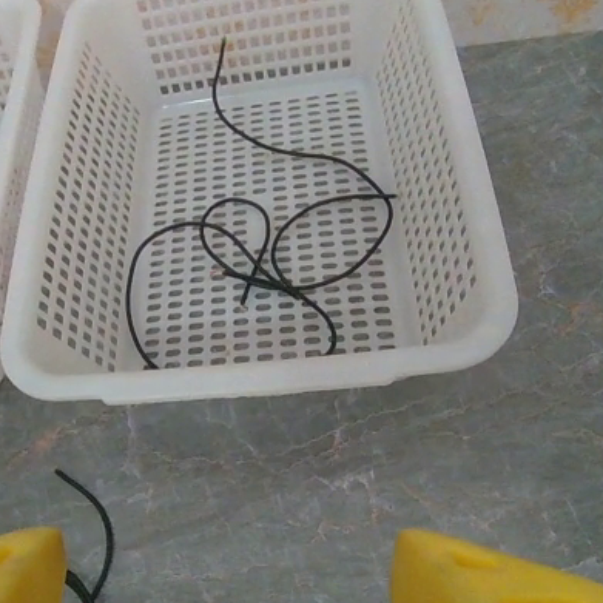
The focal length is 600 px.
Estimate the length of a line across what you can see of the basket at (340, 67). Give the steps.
Physical span: about 26.7 cm
Edge pixels: (26, 193), (486, 165)
Apparent span = sqrt((486 - 26)^2 + (193 - 165)^2) = 461 px
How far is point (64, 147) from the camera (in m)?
0.40
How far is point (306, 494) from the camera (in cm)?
36.2
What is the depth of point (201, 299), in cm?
43.1
